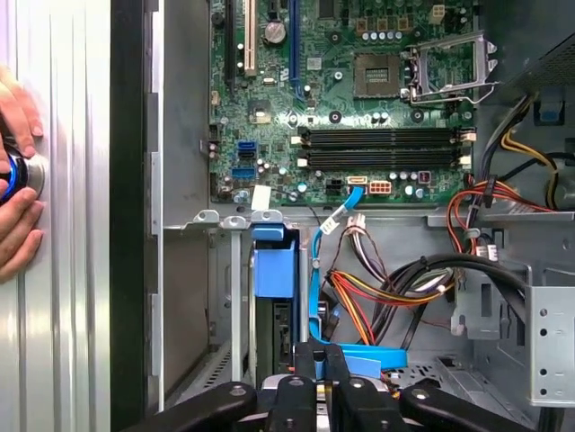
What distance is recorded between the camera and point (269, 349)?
0.658 ft

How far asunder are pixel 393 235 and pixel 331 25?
20.7cm

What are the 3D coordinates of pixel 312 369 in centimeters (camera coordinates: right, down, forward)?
(1.0, 5.8, 13.8)

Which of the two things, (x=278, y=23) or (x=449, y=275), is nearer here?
(x=449, y=275)

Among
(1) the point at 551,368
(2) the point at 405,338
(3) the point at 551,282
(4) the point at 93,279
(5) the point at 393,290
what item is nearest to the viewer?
(1) the point at 551,368

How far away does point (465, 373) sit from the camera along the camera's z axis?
31.8cm

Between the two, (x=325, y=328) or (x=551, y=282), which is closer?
(x=551, y=282)

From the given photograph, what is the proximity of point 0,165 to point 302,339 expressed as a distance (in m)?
0.331

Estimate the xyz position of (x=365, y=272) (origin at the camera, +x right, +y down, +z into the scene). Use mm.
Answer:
(75, 50, 342)

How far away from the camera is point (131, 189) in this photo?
0.613ft

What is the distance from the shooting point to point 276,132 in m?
0.338

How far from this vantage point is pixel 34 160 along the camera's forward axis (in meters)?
0.370

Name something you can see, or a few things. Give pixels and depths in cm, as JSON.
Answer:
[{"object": "disk", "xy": [274, 310], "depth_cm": 20.0}]

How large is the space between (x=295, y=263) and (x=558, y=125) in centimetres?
29.7

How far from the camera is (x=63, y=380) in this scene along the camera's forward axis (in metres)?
0.377

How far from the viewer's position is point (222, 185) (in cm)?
34.3

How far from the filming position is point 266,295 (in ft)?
0.643

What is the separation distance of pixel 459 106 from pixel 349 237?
15.5cm
